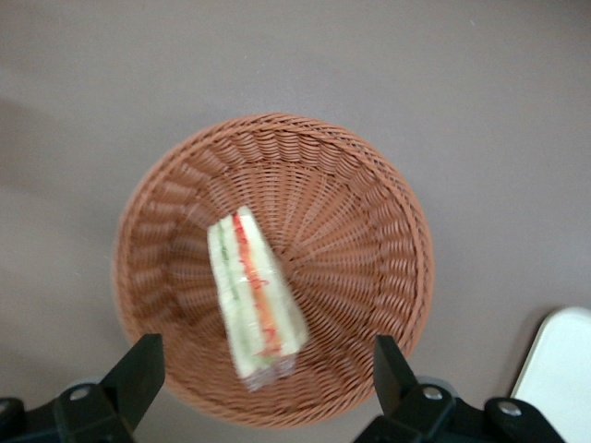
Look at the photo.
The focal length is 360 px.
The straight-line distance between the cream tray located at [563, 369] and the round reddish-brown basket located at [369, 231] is 274 mm.
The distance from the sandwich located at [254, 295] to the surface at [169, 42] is 265 mm.
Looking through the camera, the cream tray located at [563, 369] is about 398 mm away.
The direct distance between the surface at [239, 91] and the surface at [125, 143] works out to 128 mm.
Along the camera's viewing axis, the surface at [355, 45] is 360 mm out.
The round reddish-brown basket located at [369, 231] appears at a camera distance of 366 mm.
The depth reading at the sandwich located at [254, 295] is 287 mm.
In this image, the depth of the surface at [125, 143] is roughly 363 mm.
